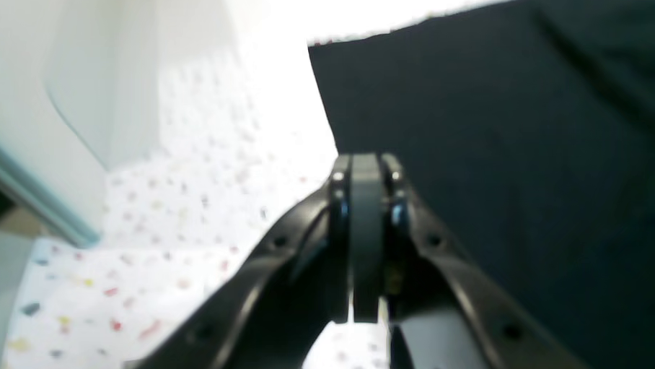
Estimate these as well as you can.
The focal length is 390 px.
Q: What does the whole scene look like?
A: A dark gripper reaches in from the bottom of the view over a white surface scattered with small coloured specks. A large piece of dark material covers much of the right side. On the left there is a pale, smooth object with a bluish tint.
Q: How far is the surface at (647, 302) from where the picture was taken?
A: 247 mm
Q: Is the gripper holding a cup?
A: No, there is no cup.
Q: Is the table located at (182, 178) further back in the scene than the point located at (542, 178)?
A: Yes
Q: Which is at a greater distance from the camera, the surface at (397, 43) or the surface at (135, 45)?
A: The surface at (135, 45)
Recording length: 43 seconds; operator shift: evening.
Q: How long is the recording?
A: The recording is 43 seconds long.
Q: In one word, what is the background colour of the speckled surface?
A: White
